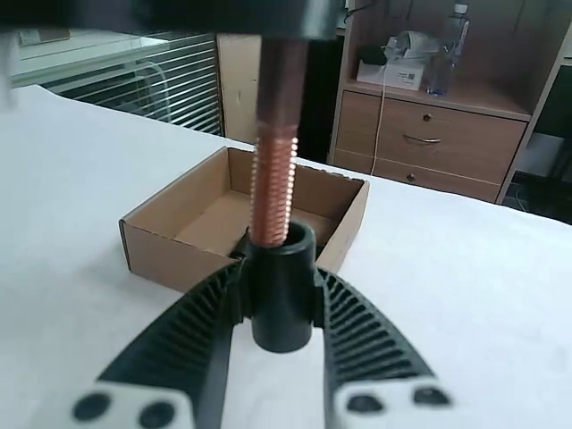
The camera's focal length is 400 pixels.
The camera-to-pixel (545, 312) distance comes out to 33 centimeters.
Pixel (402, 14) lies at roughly 165 centimeters from the camera.
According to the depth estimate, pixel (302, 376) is 26 centimeters from the camera.
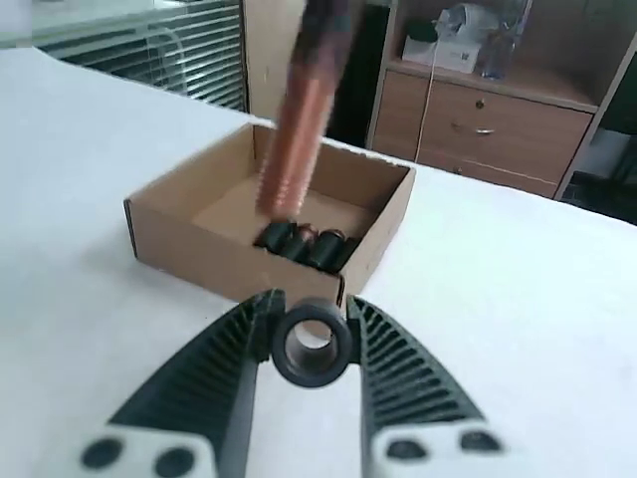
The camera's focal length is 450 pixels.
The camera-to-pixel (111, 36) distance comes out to 103 centimeters.
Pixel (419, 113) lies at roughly 163 centimeters from the camera.
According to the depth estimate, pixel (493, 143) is 159 centimeters from the camera.
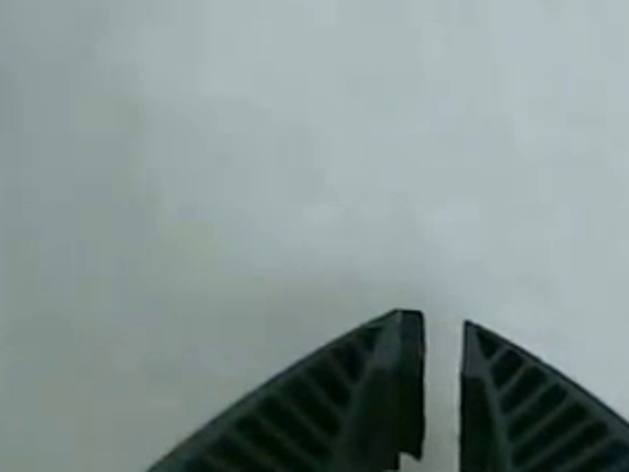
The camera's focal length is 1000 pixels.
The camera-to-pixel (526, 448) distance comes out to 10 centimeters.
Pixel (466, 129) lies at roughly 15 centimeters from the camera.
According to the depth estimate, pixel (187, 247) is 16 centimeters from the camera.
